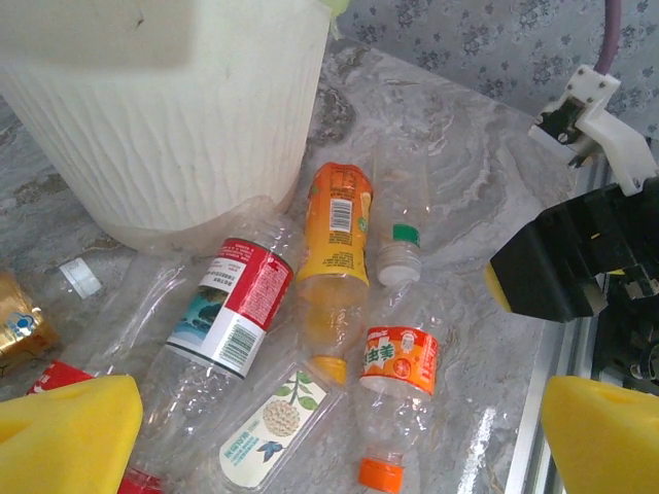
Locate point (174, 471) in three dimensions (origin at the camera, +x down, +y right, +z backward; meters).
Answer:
(0.152, -0.108, -0.271)

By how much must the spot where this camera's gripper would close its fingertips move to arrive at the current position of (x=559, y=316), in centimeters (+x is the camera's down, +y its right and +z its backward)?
(0.4, 12.5, -13.2)

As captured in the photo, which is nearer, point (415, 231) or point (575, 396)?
point (575, 396)

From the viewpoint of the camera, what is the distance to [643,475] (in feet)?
0.21

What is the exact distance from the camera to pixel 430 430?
32.6 cm

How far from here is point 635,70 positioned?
0.55 metres

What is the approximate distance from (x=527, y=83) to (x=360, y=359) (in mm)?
535

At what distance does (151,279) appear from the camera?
0.33 meters

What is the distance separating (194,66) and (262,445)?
0.22m

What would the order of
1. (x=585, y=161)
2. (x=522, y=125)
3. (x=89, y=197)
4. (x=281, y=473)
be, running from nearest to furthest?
1. (x=585, y=161)
2. (x=281, y=473)
3. (x=89, y=197)
4. (x=522, y=125)

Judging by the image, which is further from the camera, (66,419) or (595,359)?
(595,359)

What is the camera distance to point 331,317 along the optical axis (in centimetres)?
32.1

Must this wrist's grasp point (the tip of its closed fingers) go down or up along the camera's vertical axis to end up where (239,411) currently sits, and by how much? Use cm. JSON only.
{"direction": "down", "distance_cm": 7.3}

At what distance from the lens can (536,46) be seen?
0.58 meters

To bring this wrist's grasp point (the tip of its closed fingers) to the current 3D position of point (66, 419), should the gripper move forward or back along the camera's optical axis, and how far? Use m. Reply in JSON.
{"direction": "back", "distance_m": 0.023}

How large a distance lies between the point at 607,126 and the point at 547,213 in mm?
65

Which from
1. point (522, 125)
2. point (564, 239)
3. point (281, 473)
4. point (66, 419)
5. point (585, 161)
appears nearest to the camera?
point (66, 419)

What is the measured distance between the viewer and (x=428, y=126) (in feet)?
1.76

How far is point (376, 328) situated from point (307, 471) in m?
0.12

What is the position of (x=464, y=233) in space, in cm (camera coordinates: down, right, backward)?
(-1.6, 14.4, -44.5)

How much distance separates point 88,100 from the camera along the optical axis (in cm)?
21.7

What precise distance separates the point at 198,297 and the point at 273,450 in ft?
0.39

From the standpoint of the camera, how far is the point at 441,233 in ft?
1.44

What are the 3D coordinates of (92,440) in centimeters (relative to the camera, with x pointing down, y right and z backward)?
(3.7, -4.7, -7.7)

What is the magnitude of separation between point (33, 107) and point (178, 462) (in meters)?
0.24

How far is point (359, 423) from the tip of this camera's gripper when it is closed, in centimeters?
24.7

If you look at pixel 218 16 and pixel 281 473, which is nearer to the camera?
pixel 218 16
